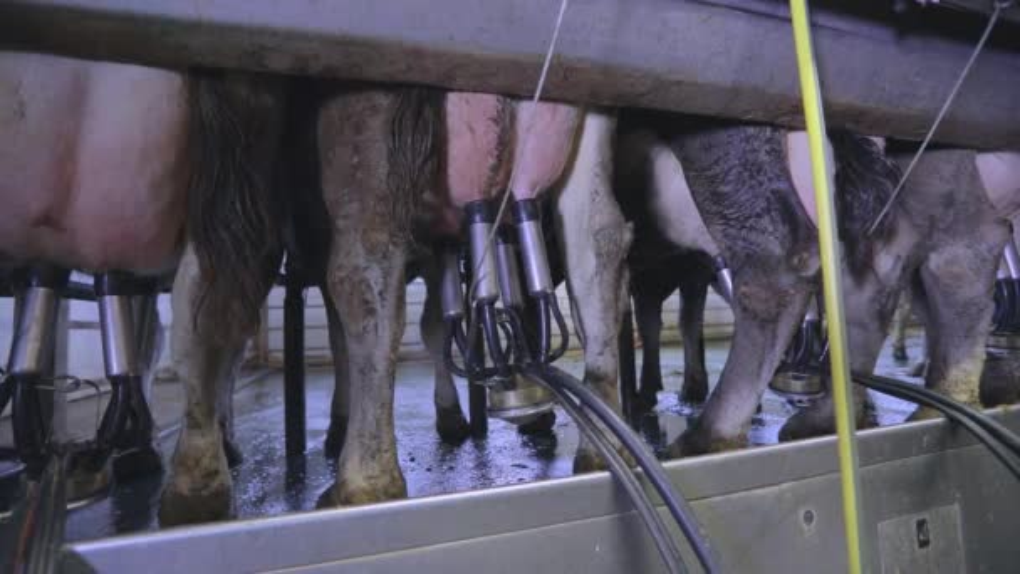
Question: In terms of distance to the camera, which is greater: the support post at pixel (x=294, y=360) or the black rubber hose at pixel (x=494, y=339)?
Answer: The support post is further.

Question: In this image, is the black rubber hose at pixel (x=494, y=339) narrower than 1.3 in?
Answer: yes

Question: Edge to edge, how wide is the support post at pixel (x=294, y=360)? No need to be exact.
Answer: My estimate is 4 cm.

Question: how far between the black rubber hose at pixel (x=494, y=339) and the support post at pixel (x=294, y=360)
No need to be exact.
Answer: Close to 77 cm.

